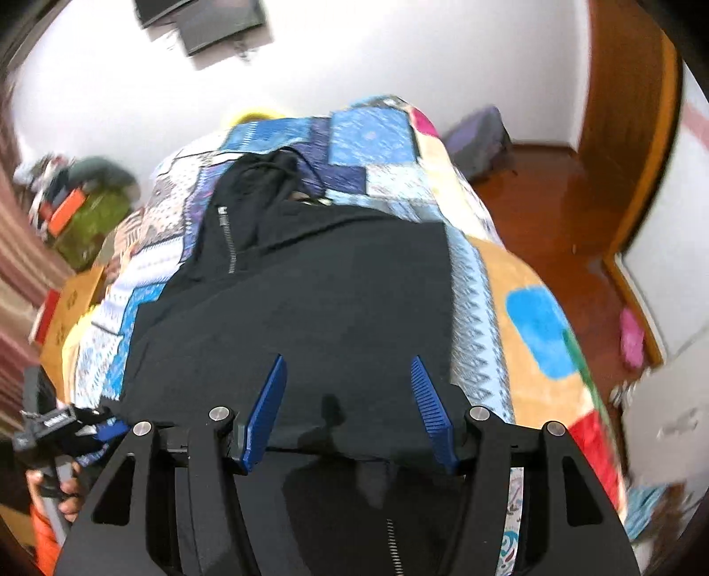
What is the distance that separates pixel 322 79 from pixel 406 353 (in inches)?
54.02

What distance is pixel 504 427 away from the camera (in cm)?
6.5

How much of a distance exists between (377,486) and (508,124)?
185.8 centimetres

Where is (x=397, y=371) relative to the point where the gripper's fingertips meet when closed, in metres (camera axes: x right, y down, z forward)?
(0.034, 0.017, 0.051)

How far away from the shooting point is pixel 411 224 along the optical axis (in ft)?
0.905

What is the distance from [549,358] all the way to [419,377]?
0.597ft

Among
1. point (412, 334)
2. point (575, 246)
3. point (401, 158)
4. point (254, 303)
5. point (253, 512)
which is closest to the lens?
point (253, 512)

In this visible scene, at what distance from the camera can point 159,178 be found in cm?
54.6

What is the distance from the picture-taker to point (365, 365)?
0.190m

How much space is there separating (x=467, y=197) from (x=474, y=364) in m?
0.486

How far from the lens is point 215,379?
238mm

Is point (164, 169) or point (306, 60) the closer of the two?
point (164, 169)

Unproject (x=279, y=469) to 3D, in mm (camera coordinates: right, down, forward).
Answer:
(-42, 112, 145)

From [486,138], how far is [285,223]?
1.236m

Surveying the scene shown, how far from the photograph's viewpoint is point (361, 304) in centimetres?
23.0

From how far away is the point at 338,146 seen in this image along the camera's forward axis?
0.562 metres

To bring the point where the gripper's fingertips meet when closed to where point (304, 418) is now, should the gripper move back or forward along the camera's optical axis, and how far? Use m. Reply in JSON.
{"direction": "forward", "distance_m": 0.039}

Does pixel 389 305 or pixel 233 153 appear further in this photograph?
pixel 233 153

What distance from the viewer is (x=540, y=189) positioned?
1140 mm

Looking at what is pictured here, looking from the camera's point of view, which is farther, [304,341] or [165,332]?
[165,332]

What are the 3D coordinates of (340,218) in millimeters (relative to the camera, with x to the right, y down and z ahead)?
(-6, -80, 285)

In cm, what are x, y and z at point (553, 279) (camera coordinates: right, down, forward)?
(80.2, -5.2, 83.6)

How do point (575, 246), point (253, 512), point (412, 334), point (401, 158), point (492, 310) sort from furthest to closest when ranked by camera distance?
point (575, 246), point (401, 158), point (492, 310), point (412, 334), point (253, 512)

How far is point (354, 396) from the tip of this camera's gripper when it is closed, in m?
0.055

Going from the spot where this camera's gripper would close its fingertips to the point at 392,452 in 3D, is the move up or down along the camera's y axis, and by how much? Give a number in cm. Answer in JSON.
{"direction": "down", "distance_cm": 5.6}

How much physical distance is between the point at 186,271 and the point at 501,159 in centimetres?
151.5

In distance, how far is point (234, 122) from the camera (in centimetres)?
112.9
